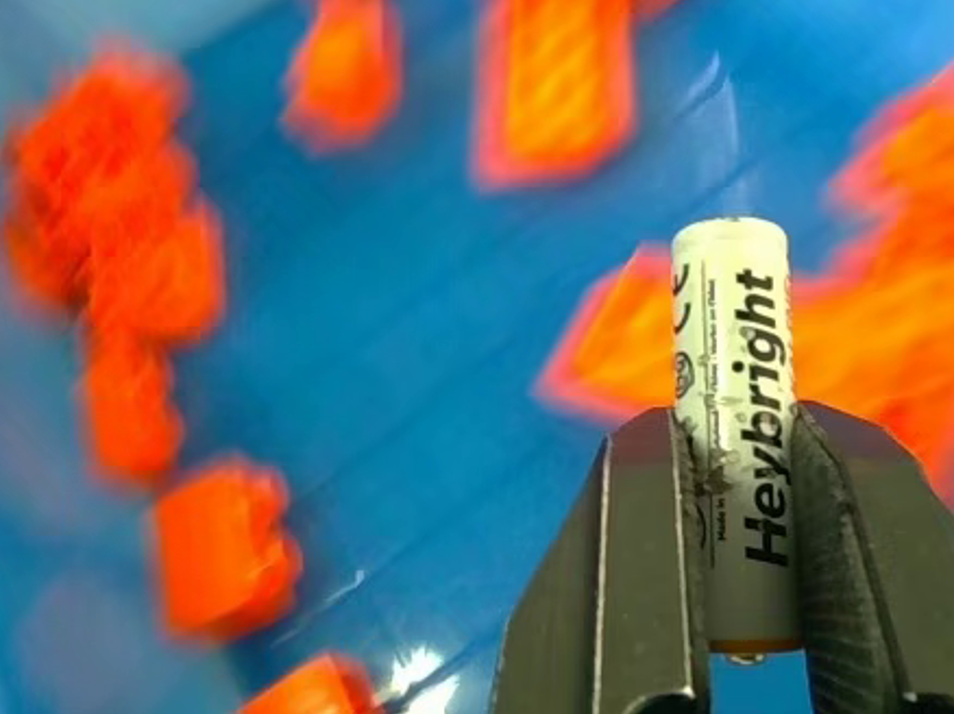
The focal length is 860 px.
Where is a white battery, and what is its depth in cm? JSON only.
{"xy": [732, 342], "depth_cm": 9.5}
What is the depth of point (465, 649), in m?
0.17
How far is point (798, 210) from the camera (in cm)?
18.9
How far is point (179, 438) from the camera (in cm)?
19.6
